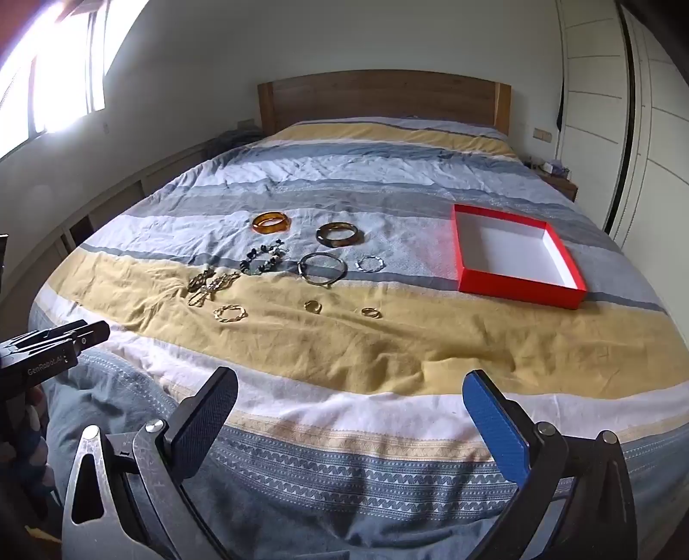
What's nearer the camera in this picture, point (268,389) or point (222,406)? Point (222,406), it seems.
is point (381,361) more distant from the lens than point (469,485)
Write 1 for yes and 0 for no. 1
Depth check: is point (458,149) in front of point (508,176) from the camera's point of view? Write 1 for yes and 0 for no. 0
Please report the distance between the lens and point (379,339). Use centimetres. The camera is 28.3 centimetres from point (379,339).
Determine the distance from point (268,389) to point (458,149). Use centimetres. The distance is about 144.1 centimetres.
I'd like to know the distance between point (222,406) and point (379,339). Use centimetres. 21.2 centimetres or so.
